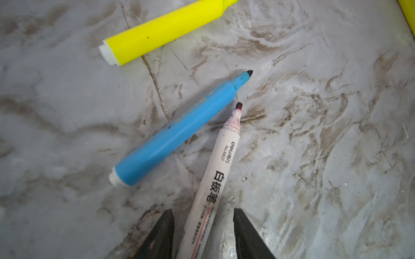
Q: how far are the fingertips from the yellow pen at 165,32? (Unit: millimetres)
That's about 124 mm.
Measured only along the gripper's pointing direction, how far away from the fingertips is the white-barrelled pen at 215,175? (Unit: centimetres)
About 1.2 cm along the axis.
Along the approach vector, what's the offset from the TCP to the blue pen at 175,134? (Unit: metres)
Something like 0.022 m.
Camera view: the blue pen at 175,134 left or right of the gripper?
Should be left.
